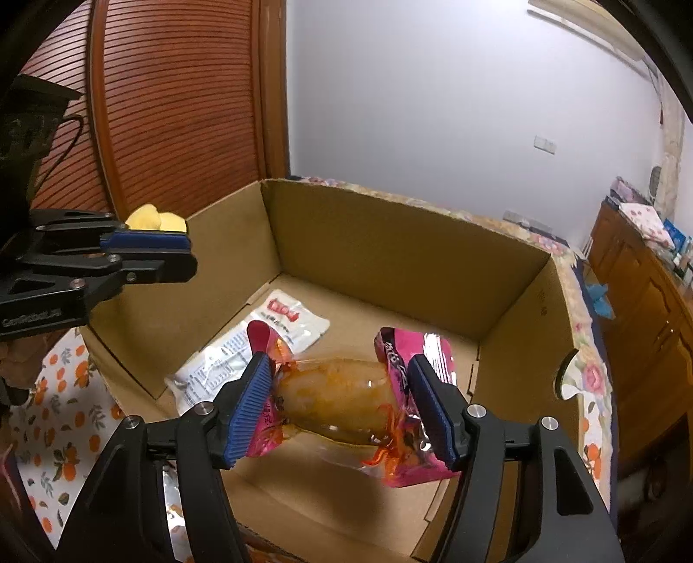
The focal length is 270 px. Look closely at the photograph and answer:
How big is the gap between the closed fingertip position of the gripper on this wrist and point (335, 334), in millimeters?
137

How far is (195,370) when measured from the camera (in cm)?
20.6

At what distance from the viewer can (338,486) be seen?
0.507 feet

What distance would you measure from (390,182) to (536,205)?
3.730 ft

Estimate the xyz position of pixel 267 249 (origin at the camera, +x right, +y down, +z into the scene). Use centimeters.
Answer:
(-8.5, -4.4, 30.7)

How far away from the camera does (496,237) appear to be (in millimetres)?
190

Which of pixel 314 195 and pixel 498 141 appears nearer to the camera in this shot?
pixel 314 195

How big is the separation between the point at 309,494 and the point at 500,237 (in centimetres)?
24.8

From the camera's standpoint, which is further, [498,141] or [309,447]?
[498,141]

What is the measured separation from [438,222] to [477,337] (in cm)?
13.1

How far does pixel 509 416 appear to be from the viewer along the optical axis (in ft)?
0.45

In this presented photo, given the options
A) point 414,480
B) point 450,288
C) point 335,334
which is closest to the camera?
point 414,480

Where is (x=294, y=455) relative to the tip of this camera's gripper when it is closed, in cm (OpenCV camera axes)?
(-3.5, 9.2, 4.2)

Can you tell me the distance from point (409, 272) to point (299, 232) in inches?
5.04

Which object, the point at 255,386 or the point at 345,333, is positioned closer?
the point at 255,386

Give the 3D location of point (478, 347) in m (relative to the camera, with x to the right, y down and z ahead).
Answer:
(0.146, 0.064, 0.249)

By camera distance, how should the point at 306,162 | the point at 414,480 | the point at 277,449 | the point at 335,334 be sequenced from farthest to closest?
the point at 306,162 > the point at 335,334 > the point at 277,449 > the point at 414,480

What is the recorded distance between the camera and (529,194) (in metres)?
1.45

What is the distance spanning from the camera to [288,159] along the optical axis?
204.5 centimetres

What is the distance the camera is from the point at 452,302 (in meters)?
0.25

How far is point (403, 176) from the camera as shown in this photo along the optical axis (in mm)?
1827

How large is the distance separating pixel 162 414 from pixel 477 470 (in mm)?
236

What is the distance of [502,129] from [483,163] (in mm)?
297

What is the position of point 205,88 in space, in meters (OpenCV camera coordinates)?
(-0.478, -0.706, 0.666)

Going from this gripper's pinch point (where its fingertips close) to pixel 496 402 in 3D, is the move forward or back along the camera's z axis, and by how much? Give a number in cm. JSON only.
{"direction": "forward", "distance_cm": 3.5}

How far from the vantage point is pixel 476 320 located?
0.794 ft

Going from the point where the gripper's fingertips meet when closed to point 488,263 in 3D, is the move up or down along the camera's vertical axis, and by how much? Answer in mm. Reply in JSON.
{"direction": "up", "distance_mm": 57}
